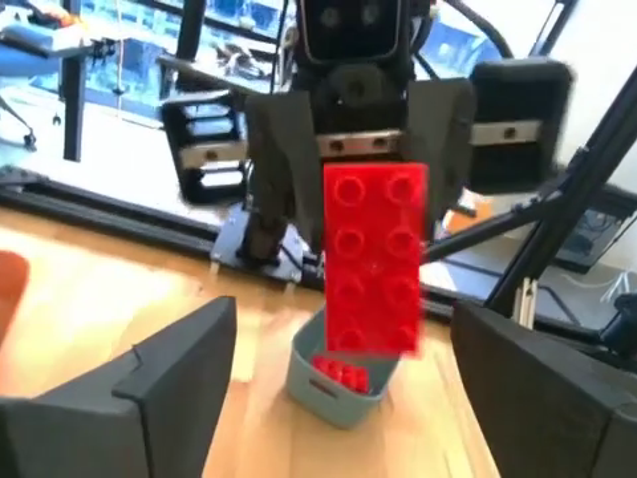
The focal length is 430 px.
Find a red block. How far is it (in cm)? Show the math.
Pixel: (374, 193)
Endpoints: (374, 163), (374, 353)
Span in pixels = 353 - 163 = 190 px
Real span ≈ 6.0 cm
Depth = focal length · real span / span in pixels = 430 · 6.0 / 190 = 13.6 cm
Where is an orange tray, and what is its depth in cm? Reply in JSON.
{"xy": [0, 266], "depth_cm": 41.8}
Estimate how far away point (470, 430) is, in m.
0.482
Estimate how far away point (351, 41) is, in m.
0.203
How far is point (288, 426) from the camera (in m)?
0.414
